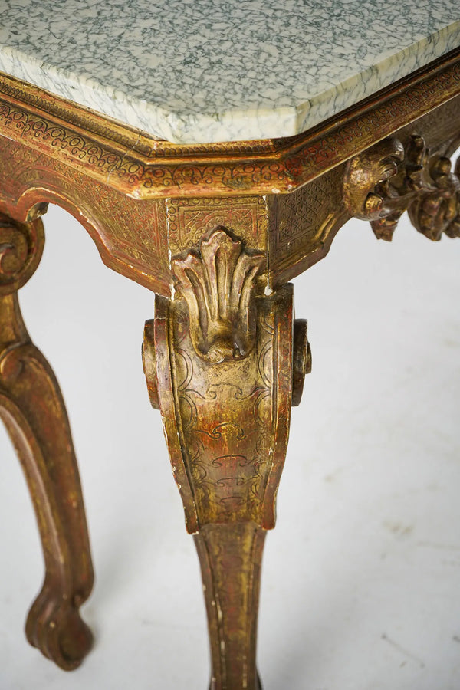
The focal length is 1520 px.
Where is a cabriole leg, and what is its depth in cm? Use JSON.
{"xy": [228, 426], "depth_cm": 133.8}
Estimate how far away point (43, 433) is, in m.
1.765
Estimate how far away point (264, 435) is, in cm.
135.3
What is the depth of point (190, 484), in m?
1.380
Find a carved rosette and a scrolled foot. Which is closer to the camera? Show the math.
Carved rosette: pixel (219, 295), depth ≈ 129.6 cm
Scrolled foot: pixel (58, 629), depth ≈ 186.5 cm
Depths: 129.6 < 186.5
Closer: carved rosette
